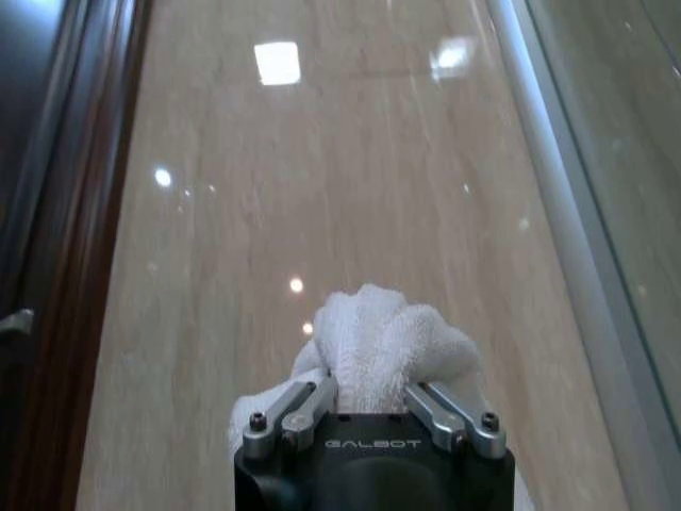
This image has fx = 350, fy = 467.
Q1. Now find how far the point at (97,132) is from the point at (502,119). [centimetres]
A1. About 48.9 centimetres

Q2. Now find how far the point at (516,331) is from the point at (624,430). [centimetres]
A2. About 10.4 centimetres

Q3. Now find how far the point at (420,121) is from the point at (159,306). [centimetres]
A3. About 33.7 centimetres

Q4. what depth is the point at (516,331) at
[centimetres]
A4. About 33.4 centimetres

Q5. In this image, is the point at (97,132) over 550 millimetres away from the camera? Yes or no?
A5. No

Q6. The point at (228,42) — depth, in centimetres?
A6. About 48.4 centimetres

